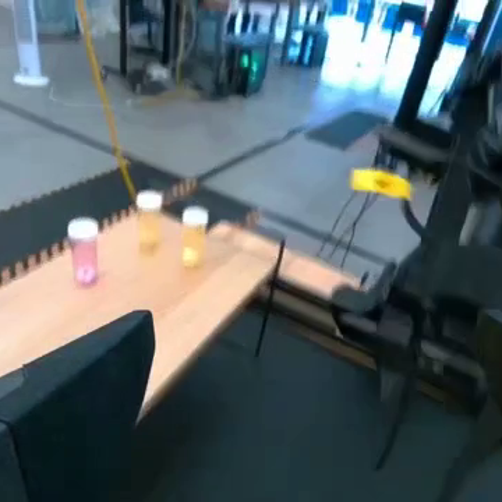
**If a tool sweeps the white cap near column 84, row 225 leftward in the camera image, does the white cap near column 84, row 225 get closer to the white-capped yellow bottle near column 195, row 218?**
No.

**If the photo is flipped horizontally, on which side of the white cap near column 84, row 225 would the white-capped yellow bottle near column 195, row 218 appear: left or right?**
Left.

